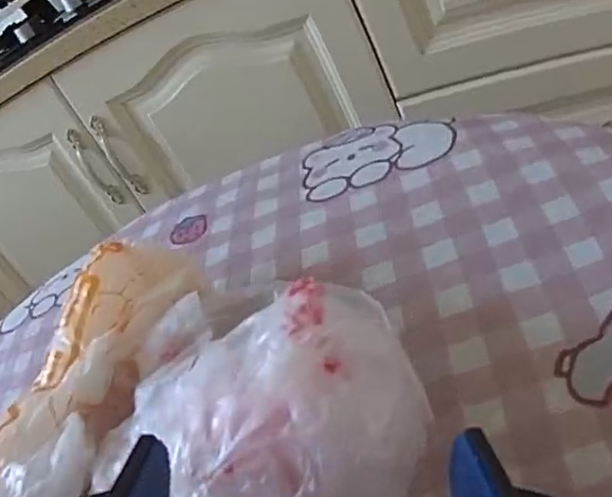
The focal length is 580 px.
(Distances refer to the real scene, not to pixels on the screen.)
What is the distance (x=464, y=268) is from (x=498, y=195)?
1.55 inches

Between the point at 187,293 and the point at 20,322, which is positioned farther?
the point at 20,322

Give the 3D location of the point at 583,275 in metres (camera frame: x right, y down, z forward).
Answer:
(0.092, 0.007, 0.178)

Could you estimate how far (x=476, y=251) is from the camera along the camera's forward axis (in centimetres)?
20.8

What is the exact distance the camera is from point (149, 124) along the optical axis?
775mm

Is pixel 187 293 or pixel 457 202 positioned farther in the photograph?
pixel 457 202

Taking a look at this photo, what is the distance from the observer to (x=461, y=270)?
8.03 inches

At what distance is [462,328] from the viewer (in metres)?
0.185

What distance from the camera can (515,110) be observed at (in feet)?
2.307

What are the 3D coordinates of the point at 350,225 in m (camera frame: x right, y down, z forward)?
(0.019, -0.010, 0.250)

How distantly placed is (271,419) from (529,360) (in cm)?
8.4

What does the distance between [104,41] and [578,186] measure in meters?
0.653

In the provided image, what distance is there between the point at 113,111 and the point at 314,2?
31.4 centimetres

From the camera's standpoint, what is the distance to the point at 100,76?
727 mm

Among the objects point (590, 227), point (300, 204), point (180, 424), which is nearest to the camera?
point (180, 424)

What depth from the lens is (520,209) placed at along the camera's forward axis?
0.696 ft

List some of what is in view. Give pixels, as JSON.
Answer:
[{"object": "crumpled clear pinkish bag", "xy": [283, 439]}]

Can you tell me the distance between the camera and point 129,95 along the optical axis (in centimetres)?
74.4
